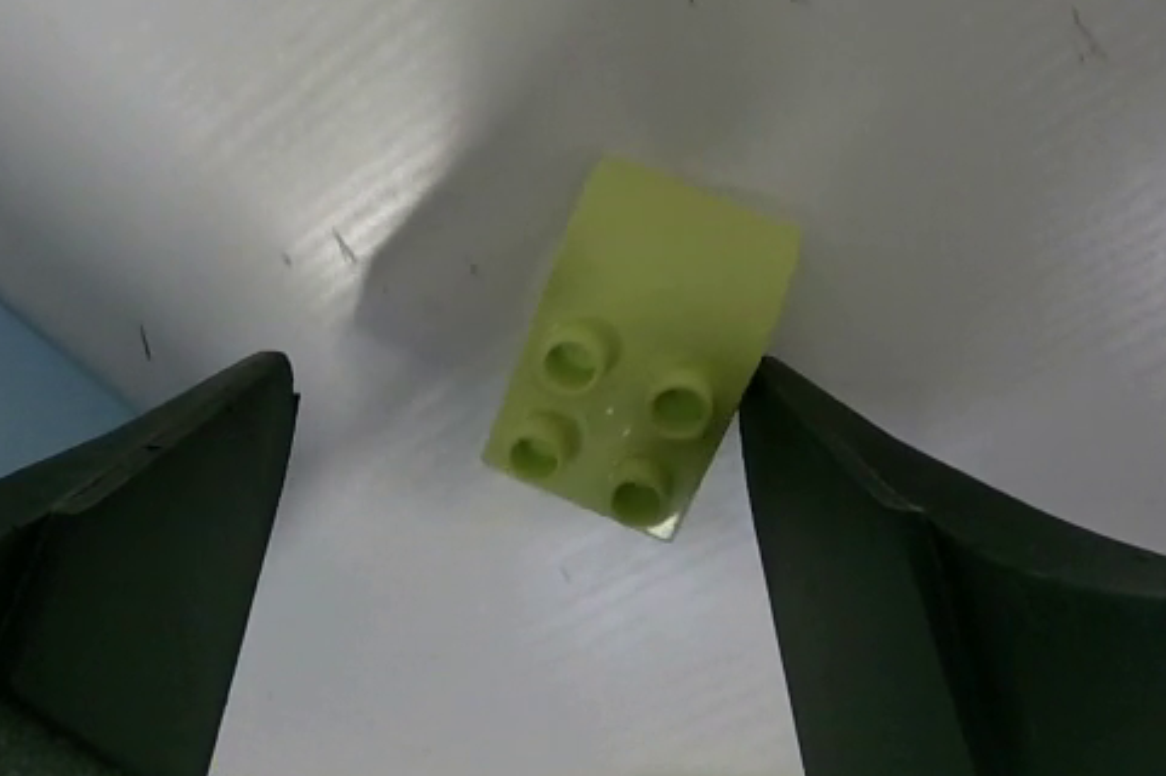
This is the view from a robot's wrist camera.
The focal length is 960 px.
[request] Tell me the actual length of the lime-green studded plastic brick near 660,306. [millimeters] Return JSON.
[reply] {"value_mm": 49}
[request] Set the gripper width for the lime-green studded plastic brick near 660,306: how wide is it (millimeters)? Return JSON.
[reply] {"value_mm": 31}
